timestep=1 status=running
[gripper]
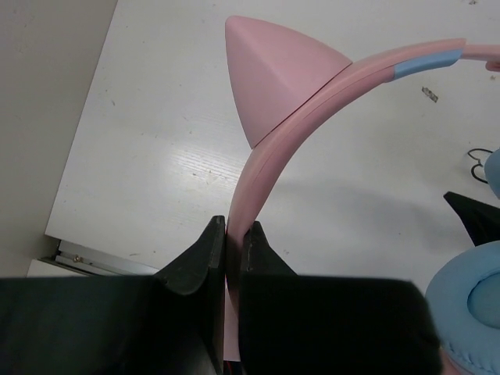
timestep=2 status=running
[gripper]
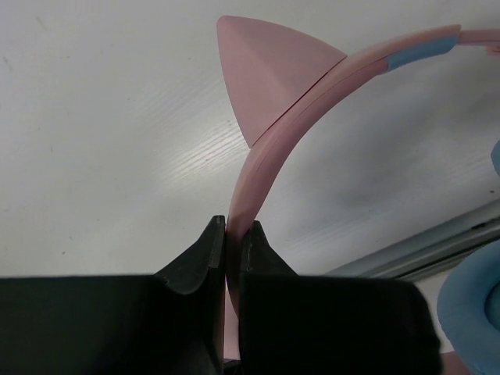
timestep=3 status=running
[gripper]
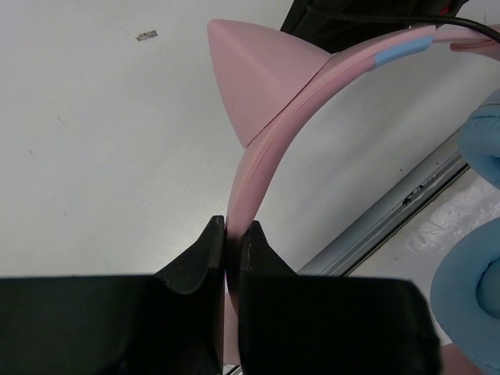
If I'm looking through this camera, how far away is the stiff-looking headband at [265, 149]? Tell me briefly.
The depth of the stiff-looking headband at [265, 149] is 118 mm.

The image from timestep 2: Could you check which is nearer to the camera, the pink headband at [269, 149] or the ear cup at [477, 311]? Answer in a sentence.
When the pink headband at [269, 149] and the ear cup at [477, 311] are compared by distance to the camera, the closer is the pink headband.

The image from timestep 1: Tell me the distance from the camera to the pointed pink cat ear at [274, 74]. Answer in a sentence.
The camera sees the pointed pink cat ear at [274, 74] at a depth of 111 mm.

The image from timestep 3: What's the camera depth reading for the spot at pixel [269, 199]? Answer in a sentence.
The spot at pixel [269, 199] appears at a camera distance of 403 mm.

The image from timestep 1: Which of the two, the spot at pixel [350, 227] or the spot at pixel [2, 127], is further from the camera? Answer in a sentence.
Between the spot at pixel [350, 227] and the spot at pixel [2, 127], the object deeper in the scene is the spot at pixel [350, 227].

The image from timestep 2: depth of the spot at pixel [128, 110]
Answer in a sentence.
Measured from the camera, the spot at pixel [128, 110] is 325 mm away.

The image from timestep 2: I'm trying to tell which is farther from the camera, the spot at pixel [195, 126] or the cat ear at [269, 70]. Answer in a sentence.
Depth comparison of the spot at pixel [195, 126] and the cat ear at [269, 70]: the farther is the spot at pixel [195, 126].

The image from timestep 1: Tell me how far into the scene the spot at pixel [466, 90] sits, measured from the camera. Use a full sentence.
The camera's distance to the spot at pixel [466, 90] comes out to 484 mm.

